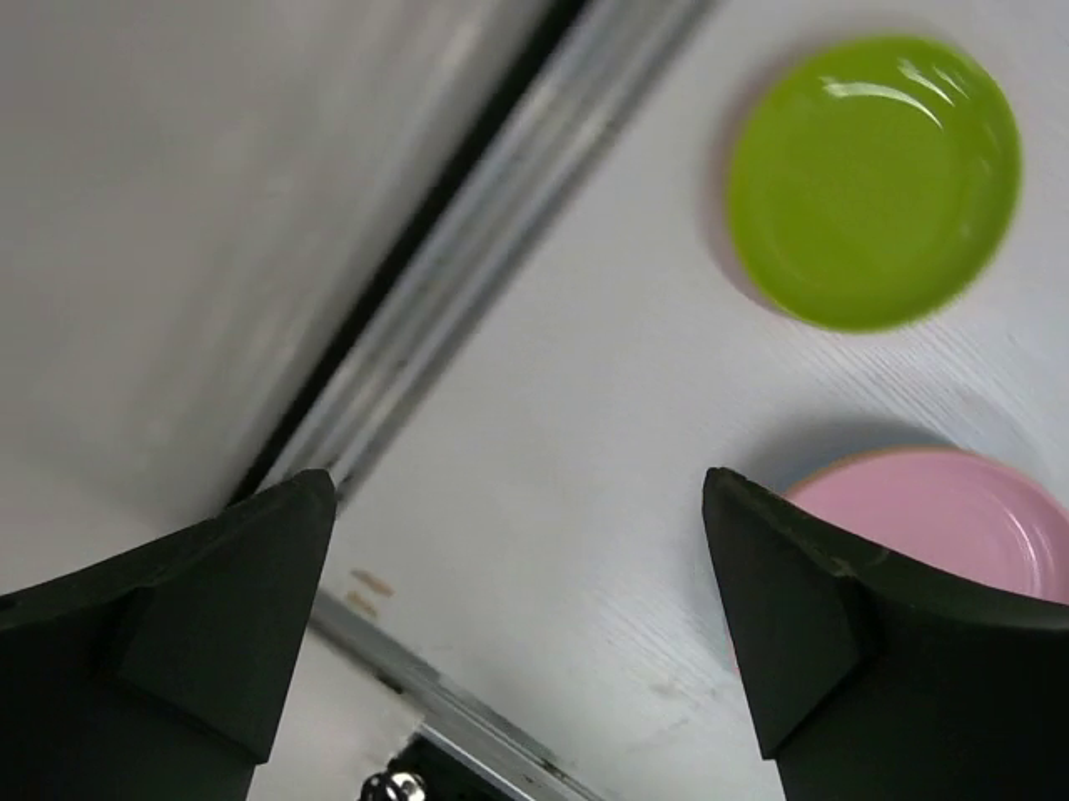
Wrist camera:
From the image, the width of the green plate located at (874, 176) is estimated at 0.153 m.
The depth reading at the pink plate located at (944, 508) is 0.379 m.
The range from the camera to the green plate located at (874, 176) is 0.354 m.
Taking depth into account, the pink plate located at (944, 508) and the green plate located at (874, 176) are 0.195 m apart.
